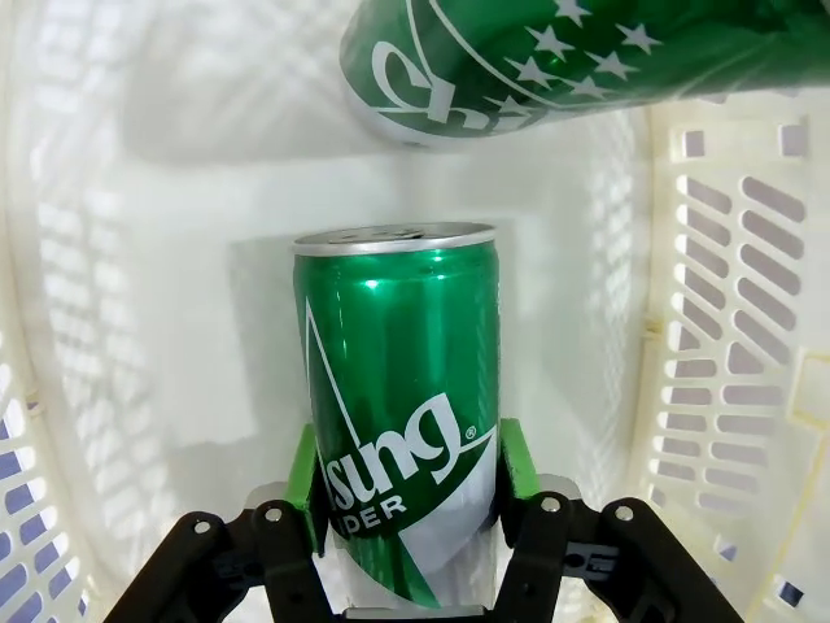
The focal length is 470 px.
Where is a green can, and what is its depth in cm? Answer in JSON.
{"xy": [396, 365], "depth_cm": 9.8}
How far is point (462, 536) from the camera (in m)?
0.11
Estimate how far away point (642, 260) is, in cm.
17.3
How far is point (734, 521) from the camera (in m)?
0.13
